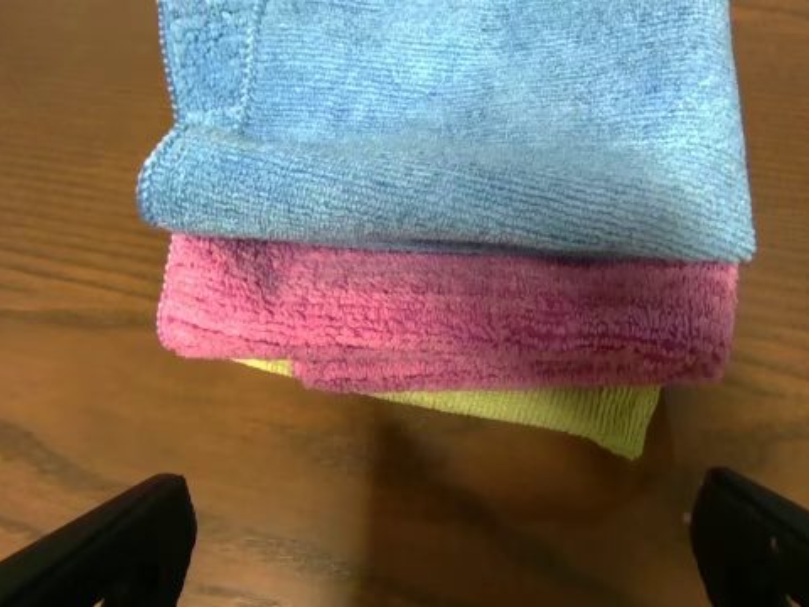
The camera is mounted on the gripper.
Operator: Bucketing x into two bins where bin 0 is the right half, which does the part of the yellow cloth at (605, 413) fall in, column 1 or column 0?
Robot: column 0
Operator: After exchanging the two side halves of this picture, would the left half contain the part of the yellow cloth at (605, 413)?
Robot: yes
